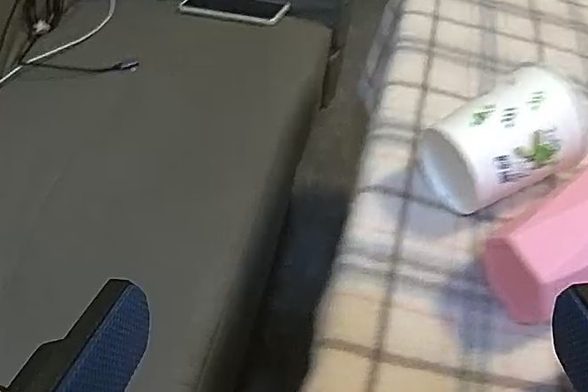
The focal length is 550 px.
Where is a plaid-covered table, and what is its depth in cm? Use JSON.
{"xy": [546, 26], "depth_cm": 47.0}
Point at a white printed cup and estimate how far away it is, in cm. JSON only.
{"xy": [506, 137], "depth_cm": 27.9}
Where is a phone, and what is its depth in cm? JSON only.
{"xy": [235, 9], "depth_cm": 82.6}
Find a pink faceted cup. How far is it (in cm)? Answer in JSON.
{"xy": [581, 229], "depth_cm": 23.6}
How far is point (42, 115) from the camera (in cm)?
63.2
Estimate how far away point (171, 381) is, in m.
0.421
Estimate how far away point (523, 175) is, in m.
0.283
